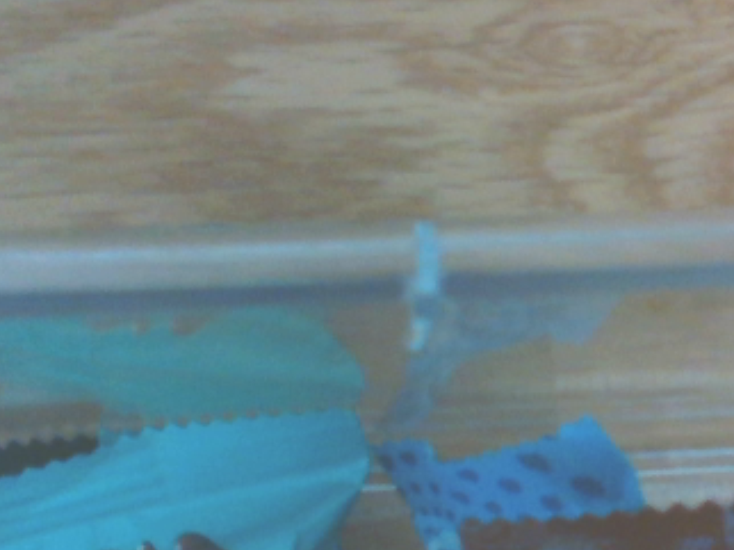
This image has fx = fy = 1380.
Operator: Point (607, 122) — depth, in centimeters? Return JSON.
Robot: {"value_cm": 18.5}
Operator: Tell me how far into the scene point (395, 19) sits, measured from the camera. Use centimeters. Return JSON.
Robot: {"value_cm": 18.6}
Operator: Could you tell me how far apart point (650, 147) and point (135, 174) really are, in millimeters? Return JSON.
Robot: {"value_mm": 68}
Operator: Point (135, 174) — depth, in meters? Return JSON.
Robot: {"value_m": 0.182}
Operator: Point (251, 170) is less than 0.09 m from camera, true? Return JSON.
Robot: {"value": false}
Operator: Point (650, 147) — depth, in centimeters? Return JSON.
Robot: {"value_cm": 18.5}
